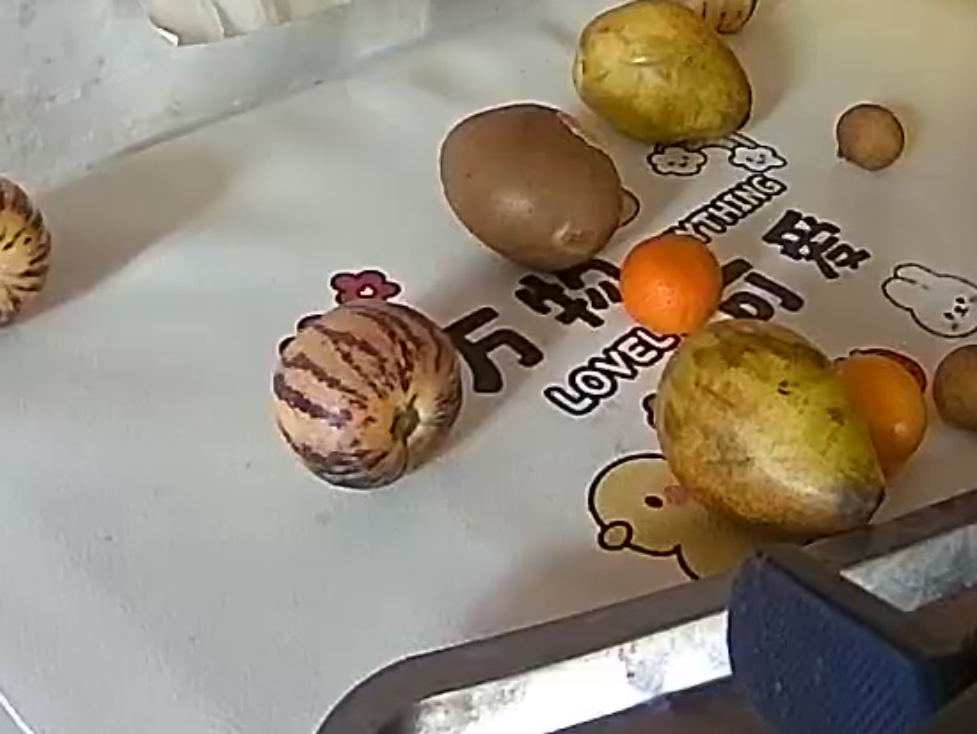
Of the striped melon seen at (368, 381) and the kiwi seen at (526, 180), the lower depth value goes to the striped melon.
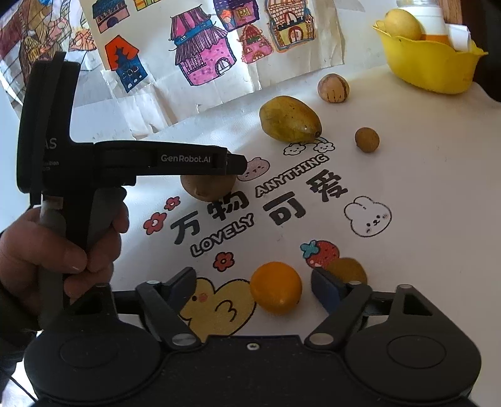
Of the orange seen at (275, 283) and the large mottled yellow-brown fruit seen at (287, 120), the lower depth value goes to the orange.
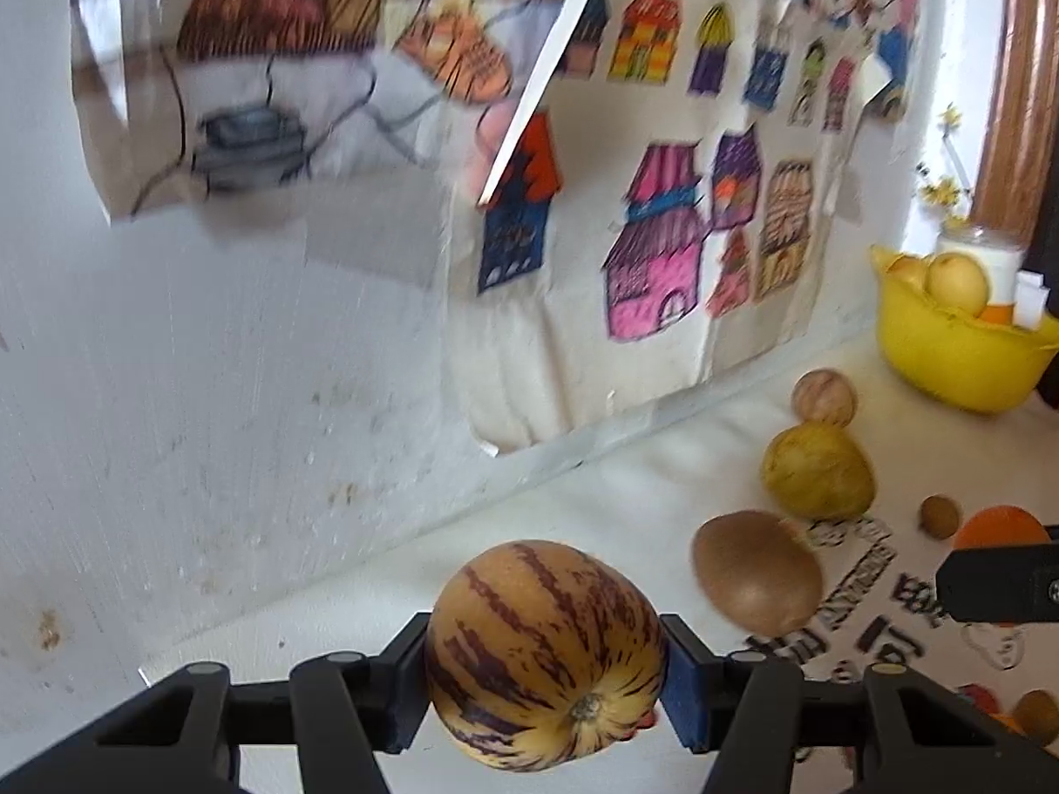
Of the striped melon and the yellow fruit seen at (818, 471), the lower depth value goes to the striped melon.
